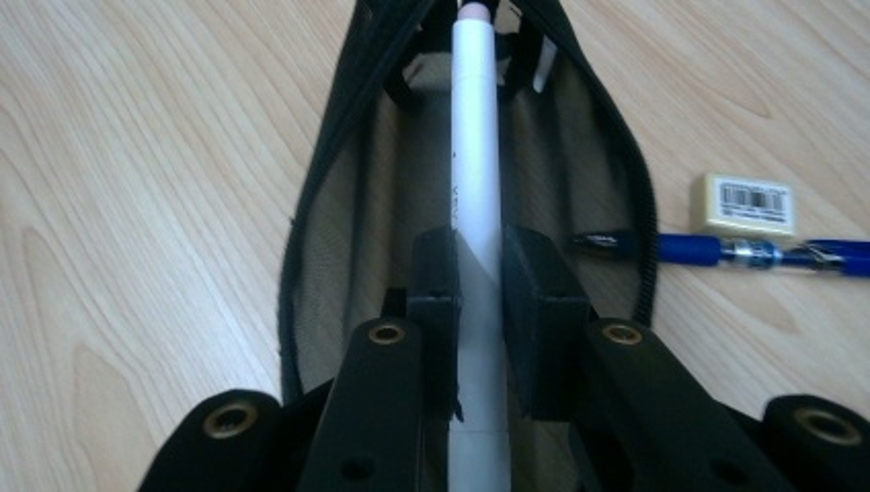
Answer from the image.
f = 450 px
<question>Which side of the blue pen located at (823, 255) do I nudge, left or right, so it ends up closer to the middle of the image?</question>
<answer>right</answer>
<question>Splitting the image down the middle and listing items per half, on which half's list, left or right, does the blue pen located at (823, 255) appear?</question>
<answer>right</answer>
